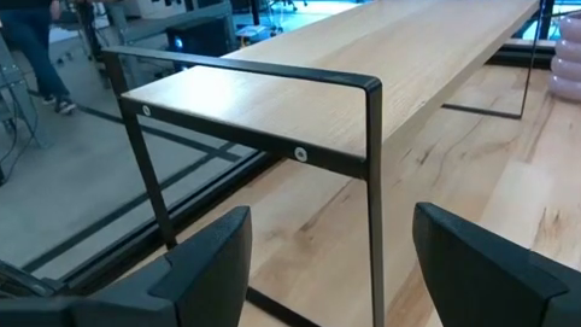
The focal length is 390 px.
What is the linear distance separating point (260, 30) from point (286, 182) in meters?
4.042

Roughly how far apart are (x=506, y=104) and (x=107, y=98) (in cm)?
376.0

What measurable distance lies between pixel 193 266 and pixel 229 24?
12.482 ft

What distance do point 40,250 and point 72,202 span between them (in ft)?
1.298

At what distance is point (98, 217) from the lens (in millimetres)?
1996

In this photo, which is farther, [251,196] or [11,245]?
[11,245]

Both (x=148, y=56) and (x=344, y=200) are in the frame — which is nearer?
(x=148, y=56)

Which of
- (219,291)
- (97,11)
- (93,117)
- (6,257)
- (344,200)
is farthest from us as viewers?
(97,11)

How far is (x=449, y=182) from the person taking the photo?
0.394 m

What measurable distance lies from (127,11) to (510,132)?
3893 mm

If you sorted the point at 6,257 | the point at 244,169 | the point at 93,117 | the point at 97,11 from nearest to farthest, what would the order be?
the point at 244,169, the point at 6,257, the point at 93,117, the point at 97,11

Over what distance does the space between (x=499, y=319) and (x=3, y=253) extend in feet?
7.364

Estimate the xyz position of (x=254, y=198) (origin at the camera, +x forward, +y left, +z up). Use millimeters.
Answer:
(411, 37, -36)

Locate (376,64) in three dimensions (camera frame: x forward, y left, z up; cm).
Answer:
(27.3, -6.1, 7.0)

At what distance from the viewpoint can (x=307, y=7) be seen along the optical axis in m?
4.304

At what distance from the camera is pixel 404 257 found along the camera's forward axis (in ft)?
1.029

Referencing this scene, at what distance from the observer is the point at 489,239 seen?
0.080 meters

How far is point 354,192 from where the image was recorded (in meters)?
0.398

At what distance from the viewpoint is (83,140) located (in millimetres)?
2882

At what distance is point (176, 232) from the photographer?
37.9cm

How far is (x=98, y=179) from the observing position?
2338mm

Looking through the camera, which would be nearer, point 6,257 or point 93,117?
point 6,257

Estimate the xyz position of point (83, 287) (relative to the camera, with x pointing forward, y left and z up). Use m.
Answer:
(0.311, 0.164, -0.098)
